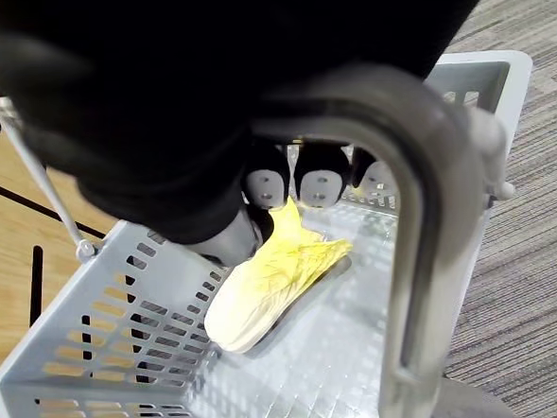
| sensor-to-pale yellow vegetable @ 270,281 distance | 33 cm |
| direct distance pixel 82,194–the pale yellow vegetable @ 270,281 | 28 cm |
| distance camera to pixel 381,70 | 5 cm |
